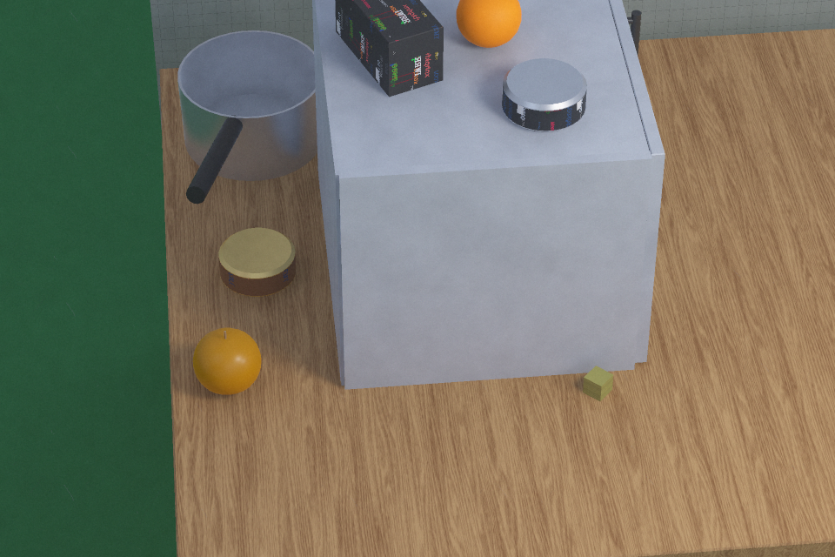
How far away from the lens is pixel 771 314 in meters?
2.654

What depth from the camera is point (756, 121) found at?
290.9cm

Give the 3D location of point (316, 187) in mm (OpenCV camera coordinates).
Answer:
(-118, -106, 2816)

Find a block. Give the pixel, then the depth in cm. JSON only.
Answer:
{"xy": [597, 383], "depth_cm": 254.1}

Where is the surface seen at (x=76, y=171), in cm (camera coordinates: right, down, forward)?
(-54.1, -16.9, 383.3)

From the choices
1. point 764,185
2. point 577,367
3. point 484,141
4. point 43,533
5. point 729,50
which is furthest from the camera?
point 43,533

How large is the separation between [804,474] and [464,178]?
46.9 cm

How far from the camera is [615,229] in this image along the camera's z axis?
245.3cm

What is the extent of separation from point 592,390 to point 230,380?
1.251 feet

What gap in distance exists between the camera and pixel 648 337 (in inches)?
101.15

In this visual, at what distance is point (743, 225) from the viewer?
2766 millimetres

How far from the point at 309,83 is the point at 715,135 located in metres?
0.490

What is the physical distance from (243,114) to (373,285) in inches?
20.21

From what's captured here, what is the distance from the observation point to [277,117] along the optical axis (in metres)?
2.769

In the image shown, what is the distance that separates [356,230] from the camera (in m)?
2.419

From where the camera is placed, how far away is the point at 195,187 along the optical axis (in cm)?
262.1

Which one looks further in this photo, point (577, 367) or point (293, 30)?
point (293, 30)
